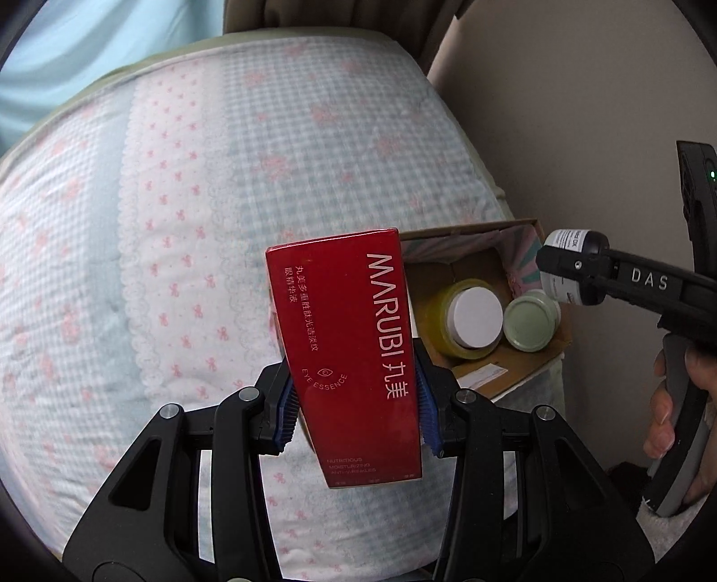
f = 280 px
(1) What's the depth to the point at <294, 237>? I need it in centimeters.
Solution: about 34.3 centimeters
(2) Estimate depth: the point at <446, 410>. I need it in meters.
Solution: about 0.069 meters
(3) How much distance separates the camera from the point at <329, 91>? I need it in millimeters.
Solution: about 402 millimeters
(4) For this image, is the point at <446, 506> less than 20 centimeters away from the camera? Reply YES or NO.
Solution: NO
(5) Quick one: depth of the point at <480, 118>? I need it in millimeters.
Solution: about 553 millimeters
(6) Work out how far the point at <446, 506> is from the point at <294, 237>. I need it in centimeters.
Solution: about 42.8 centimeters
